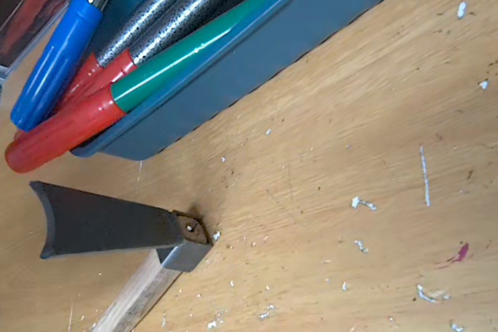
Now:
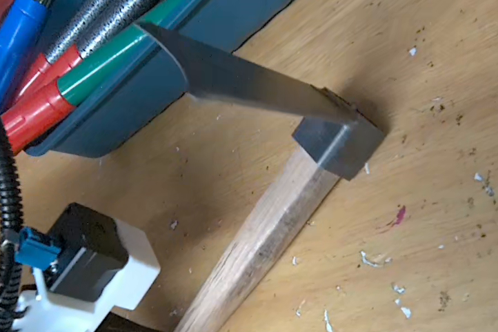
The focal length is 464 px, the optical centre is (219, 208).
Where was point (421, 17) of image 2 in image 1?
[495, 50]
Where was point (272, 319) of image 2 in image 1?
out of view
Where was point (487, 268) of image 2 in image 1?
out of view
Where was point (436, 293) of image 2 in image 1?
out of view
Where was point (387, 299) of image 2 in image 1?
out of view
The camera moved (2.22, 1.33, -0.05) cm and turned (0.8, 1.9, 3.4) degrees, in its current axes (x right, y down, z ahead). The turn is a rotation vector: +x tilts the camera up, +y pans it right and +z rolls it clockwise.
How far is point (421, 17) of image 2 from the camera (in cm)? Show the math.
In image 1: (495, 50)
Lens distortion: small, but non-square pixels can throw off triangulation
Depth ≈ 24.0 cm
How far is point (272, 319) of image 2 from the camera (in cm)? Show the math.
In image 1: out of view, so can't triangulate
Depth ≈ 27.4 cm
